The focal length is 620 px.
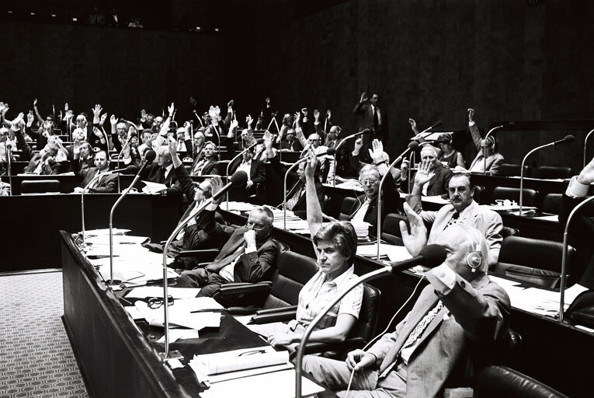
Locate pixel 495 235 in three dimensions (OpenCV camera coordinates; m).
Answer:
(1.24, 0.23, 3.90)

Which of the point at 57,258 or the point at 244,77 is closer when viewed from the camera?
the point at 57,258

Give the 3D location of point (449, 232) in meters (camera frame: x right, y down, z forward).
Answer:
(0.56, 0.12, 2.27)

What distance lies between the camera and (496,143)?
9.30 m

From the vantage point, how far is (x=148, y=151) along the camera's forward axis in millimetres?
3287

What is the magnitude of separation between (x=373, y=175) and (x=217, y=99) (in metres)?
15.0

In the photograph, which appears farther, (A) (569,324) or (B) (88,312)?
(B) (88,312)

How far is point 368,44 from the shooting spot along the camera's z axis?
13891mm

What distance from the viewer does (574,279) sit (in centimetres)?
367

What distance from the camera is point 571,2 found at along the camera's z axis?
30.7 feet

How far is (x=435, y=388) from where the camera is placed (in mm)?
2148

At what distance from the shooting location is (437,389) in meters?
2.14

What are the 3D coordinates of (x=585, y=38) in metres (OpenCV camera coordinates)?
(4.27, -2.38, 9.22)

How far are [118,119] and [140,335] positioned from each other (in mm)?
15935

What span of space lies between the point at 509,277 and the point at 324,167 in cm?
546

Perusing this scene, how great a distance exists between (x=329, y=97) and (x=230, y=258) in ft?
38.3

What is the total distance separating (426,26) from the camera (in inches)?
482

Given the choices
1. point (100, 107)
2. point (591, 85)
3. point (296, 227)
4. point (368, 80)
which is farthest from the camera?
point (100, 107)

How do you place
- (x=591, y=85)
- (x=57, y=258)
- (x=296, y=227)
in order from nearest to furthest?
(x=296, y=227), (x=57, y=258), (x=591, y=85)

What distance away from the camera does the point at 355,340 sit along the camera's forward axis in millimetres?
2660

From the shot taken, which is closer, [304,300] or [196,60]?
[304,300]

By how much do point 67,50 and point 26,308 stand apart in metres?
13.1

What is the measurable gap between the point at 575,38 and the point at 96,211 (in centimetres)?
733
